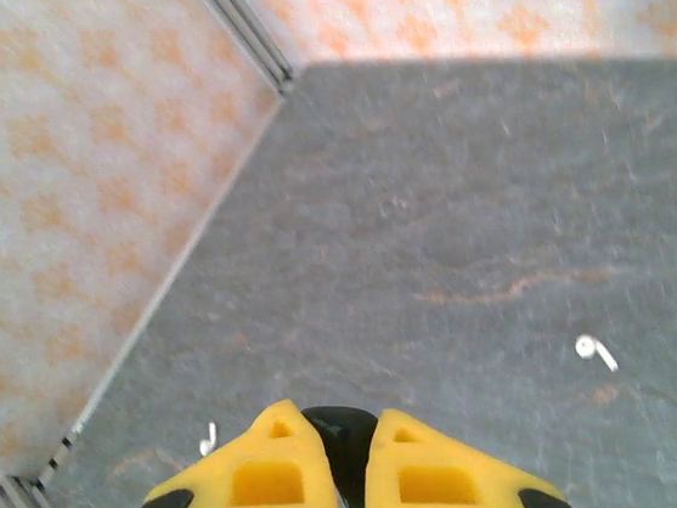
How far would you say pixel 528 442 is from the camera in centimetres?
36.0

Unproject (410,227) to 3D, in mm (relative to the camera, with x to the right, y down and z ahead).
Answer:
(78, -28, 515)

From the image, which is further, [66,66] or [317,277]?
[66,66]

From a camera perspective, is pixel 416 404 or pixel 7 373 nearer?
pixel 416 404

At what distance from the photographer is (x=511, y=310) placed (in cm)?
41.6

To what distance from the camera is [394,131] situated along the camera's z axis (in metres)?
0.599

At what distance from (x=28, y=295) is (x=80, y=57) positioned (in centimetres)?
31.1

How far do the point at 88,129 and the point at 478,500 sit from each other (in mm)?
694

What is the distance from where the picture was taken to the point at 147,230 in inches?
28.58

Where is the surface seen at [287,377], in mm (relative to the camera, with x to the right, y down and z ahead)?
(-53, 130, 500)

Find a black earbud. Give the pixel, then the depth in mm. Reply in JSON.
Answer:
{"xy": [338, 447], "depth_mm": 75}

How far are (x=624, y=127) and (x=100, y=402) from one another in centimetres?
69.1

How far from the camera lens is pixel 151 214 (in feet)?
2.373

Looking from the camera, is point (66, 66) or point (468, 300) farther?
point (66, 66)

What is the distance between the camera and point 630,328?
1.190ft

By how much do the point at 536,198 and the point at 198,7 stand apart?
56.2cm

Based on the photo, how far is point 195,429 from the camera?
52.7 centimetres

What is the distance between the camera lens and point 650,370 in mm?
343
